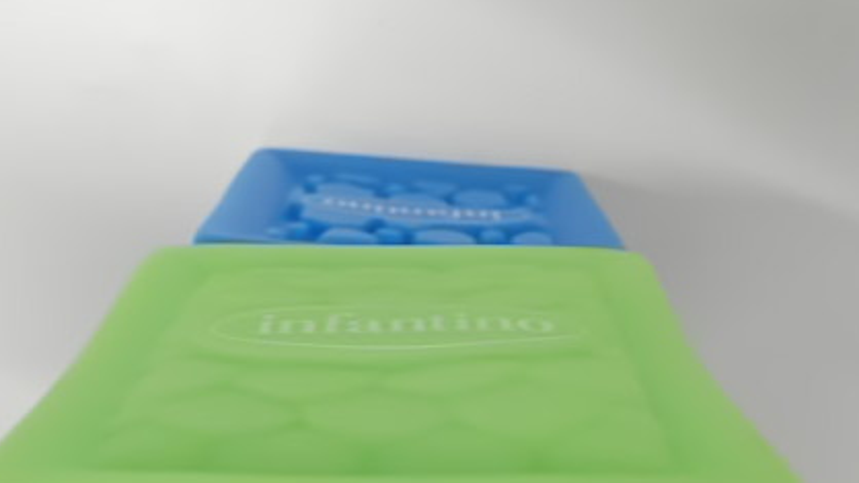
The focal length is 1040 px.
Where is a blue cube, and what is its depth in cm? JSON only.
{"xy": [292, 196], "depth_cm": 15.0}
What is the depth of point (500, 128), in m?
0.17
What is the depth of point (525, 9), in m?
0.16
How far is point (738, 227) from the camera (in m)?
0.17
